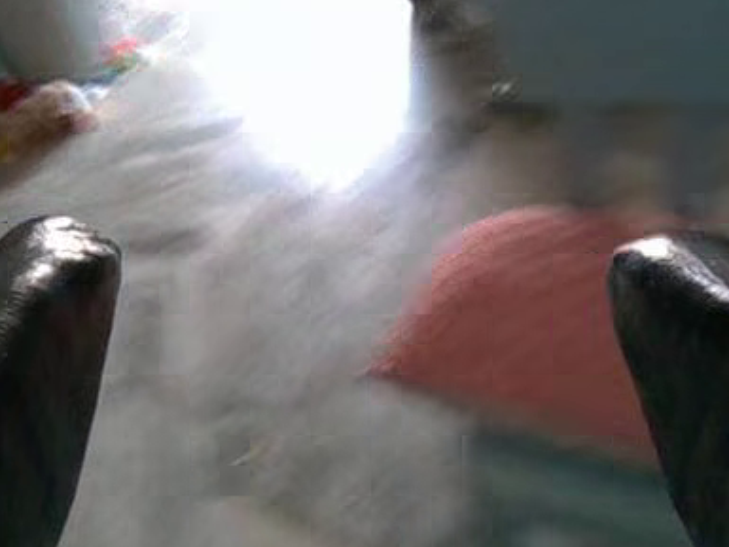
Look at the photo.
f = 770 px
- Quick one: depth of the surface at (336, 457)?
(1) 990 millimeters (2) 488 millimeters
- (1) 990 millimeters
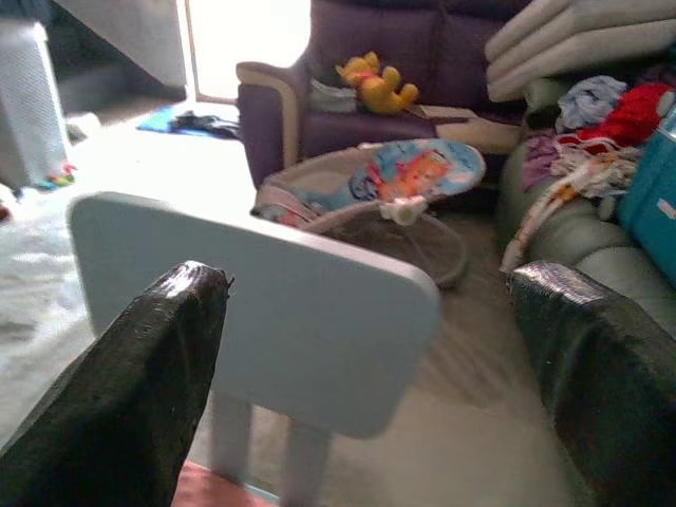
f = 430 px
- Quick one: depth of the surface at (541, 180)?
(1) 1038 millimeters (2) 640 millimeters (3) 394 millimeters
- (1) 1038 millimeters
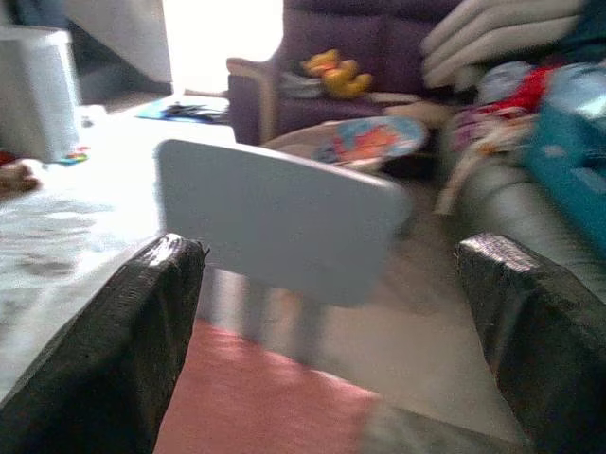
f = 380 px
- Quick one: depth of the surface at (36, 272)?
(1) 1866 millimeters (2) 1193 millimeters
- (2) 1193 millimeters
